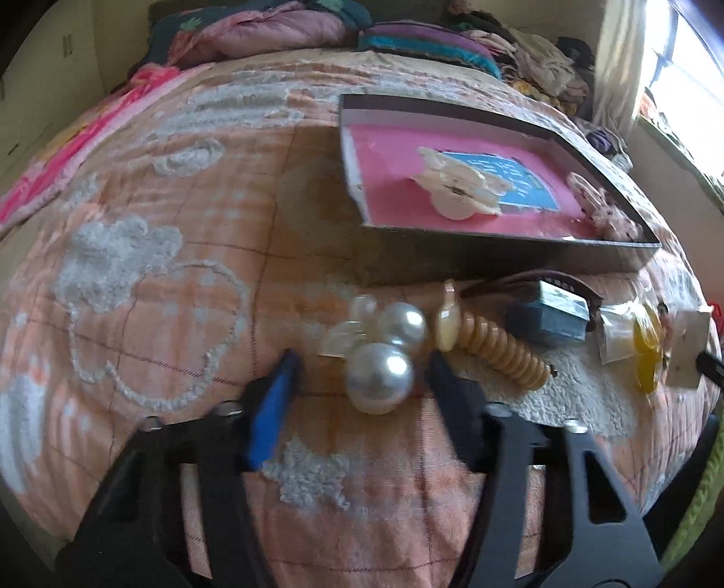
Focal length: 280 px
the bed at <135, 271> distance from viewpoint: 13 centimetres
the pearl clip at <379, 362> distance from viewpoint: 10 centimetres
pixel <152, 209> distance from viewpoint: 17 centimetres
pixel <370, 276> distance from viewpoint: 14 centimetres
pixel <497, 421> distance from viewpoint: 7 centimetres
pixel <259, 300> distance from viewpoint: 13 centimetres
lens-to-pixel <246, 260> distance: 15 centimetres
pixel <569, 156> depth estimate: 26 centimetres
